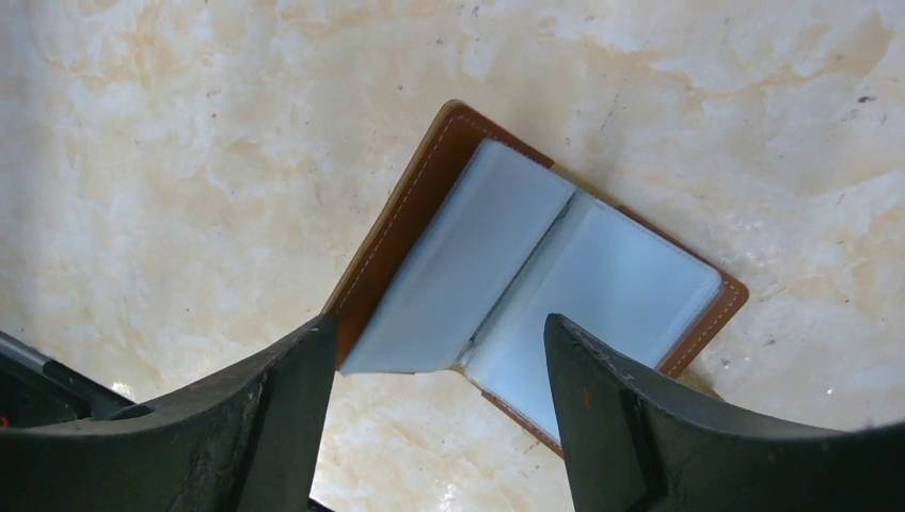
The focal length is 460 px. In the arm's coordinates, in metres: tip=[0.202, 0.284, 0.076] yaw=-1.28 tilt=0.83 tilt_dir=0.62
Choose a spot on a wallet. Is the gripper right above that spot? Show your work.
Wallet: at (501, 245)
Going straight down, the gripper lands at: (457, 311)
Gap right in the picture ≈ 0.014 m
Gap up in the picture ≈ 0.024 m
Picture right, in the arm's axes = (cos(yaw), sin(yaw)) = (cos(-1.28), sin(-1.28)) = (0.287, -0.958)
Picture up, in the arm's axes = (-sin(yaw), cos(yaw)) = (0.958, 0.287)
Move = gap right * picture right + gap up * picture up = 0.014 * (0.287, -0.958) + 0.024 * (0.958, 0.287) = (0.027, -0.007) m
Target = tip + move = (0.202, 0.284) + (0.027, -0.007) = (0.229, 0.277) m
Distance to move = sqrt(0.027^2 + (-0.007)^2) = 0.028 m
Lined up (within 0.02 m)? 0.028 >= 0.02, so no
